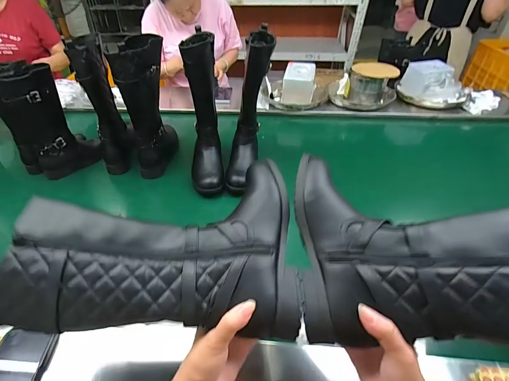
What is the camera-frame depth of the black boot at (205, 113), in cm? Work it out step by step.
Edges: (195, 33), (210, 196)
True size parallel to the image plane ≈ 42.1 cm
Apparent size = √((210 − 195)² + (196 − 33)²) = 164 px
Focal length ≈ 290 px
Depth = focal length × true size / apparent size = 290 × 42.1 / 164 = 74.4 cm
